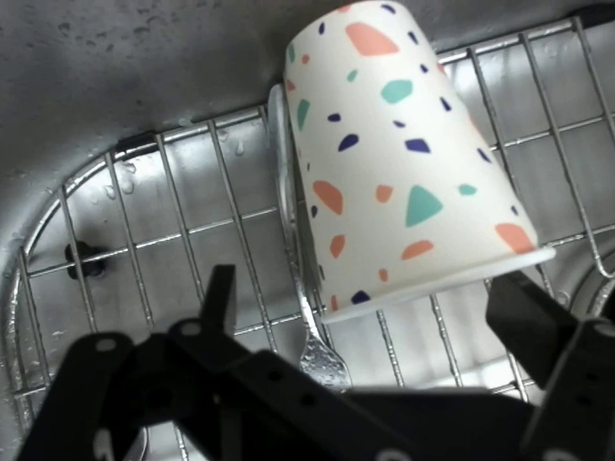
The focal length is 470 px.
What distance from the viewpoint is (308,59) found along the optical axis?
186 mm

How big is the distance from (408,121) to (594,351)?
8.9cm

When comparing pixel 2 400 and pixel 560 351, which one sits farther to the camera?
pixel 2 400

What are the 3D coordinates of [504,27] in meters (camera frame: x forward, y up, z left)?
(0.240, 0.100, -0.096)

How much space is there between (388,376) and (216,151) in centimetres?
14.4

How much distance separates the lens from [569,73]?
249mm

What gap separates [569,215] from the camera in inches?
9.94

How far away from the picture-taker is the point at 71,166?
9.07 inches

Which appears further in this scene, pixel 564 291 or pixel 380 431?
pixel 564 291

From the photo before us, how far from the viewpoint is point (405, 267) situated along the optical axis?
5.78 inches

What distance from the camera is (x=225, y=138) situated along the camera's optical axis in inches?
9.50

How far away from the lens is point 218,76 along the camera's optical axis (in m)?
0.212

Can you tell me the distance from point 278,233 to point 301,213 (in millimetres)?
17

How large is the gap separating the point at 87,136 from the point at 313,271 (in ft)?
0.423

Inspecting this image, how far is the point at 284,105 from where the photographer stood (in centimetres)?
22.7

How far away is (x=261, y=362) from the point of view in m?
0.094

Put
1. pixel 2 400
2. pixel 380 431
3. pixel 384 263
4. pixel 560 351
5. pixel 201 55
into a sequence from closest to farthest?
pixel 380 431 < pixel 560 351 < pixel 384 263 < pixel 201 55 < pixel 2 400

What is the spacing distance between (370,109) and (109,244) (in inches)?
5.97

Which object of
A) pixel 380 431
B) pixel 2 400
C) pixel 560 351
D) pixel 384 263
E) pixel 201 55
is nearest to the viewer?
pixel 380 431

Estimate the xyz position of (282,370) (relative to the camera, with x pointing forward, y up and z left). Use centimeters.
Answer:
(9.2, -2.8, 0.5)

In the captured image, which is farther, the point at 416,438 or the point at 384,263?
the point at 384,263

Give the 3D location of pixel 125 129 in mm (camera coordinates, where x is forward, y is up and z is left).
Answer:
(227, 50, 90)

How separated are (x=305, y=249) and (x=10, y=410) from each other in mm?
164
